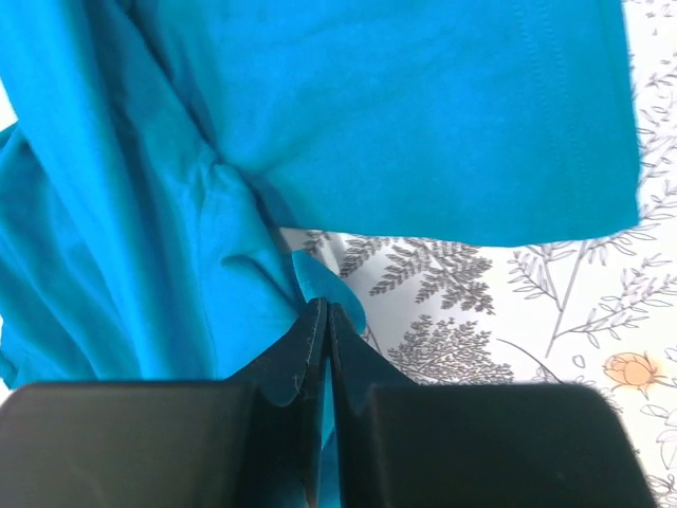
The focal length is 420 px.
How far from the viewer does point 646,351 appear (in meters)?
0.171

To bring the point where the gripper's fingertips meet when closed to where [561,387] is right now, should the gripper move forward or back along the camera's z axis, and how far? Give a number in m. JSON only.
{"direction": "back", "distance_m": 0.116}

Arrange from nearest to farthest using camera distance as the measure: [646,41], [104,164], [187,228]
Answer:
[646,41]
[104,164]
[187,228]

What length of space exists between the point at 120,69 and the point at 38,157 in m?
0.051

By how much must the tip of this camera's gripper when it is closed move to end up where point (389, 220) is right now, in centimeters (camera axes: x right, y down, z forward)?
(2.6, -3.3, 2.4)

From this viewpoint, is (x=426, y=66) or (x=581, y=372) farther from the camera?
(x=581, y=372)

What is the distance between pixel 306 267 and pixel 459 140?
78 millimetres

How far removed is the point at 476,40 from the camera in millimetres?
139

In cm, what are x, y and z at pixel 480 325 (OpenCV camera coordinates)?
(6.7, 3.0, 18.5)

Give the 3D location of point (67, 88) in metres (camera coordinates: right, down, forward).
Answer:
(-0.094, -0.061, 0.147)

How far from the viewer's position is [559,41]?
0.439 feet

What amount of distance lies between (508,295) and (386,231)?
0.059 meters

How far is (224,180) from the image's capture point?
171 millimetres

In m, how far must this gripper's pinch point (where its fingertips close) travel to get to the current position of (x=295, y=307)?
0.026

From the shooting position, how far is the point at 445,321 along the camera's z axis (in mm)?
189

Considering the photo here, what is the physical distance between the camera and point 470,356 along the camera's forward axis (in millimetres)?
193

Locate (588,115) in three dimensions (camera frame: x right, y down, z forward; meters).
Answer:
(0.088, -0.048, 0.140)

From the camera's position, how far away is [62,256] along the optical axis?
8.10 inches

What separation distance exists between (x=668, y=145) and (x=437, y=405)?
15.9 centimetres

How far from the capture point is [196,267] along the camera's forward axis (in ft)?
0.600

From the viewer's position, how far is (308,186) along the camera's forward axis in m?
0.175

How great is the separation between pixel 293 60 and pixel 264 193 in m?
0.055

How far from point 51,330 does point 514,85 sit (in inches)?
9.91

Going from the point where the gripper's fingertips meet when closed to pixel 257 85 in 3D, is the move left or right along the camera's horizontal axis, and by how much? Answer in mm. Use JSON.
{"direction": "left", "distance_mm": 27}

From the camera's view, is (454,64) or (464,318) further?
(464,318)

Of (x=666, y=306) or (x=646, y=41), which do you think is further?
(x=666, y=306)

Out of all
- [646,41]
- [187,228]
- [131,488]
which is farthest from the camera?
[187,228]
